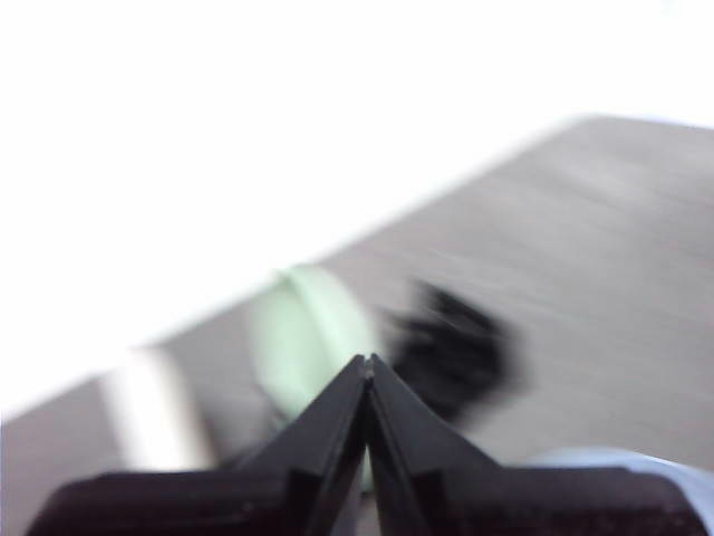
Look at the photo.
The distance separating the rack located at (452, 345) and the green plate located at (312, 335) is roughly sixteen centimetres.
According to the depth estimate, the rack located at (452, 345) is fifty-four centimetres from the camera.
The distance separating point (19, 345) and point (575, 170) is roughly eighty-five centimetres.
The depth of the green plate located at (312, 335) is forty-seven centimetres.
